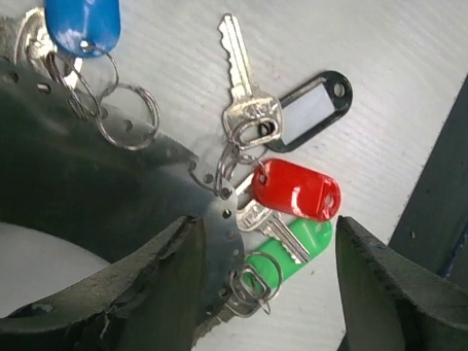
Someone sees this photo directly on a screen. Which half, right or left, should they look at to find the green-tagged key at <314, 232>?
right
With the gripper at the image centre, which of its sides is more likely to bump the green-tagged key at <314, 232>, left or right?
right
